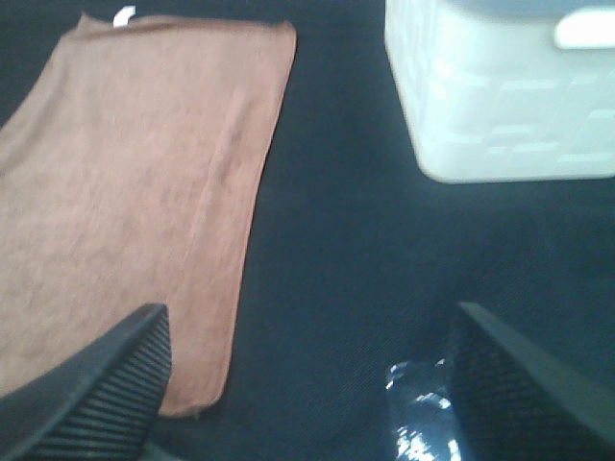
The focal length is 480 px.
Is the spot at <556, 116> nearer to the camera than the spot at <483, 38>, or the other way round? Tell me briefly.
That would be the spot at <483, 38>.
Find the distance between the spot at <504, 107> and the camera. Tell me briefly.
0.417 m, roughly.
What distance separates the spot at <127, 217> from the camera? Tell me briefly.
I'd say 0.458 m.
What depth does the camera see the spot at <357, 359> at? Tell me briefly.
0.370 m from the camera.
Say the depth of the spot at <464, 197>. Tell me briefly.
Depth: 0.473 m.
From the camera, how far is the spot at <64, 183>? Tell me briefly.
About 0.485 m.
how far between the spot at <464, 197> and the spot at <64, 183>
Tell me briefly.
0.397 m or so.
